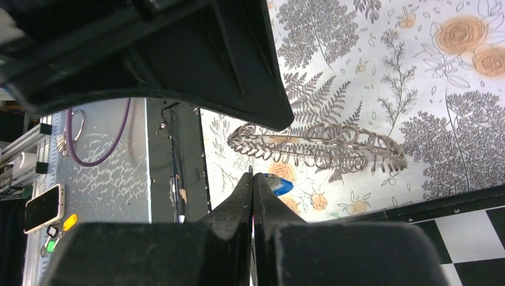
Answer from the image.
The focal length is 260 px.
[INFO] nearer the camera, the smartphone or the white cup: The smartphone.
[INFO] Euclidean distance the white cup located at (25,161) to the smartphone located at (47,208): 8.0 inches.
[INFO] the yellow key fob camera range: 21.5 inches.
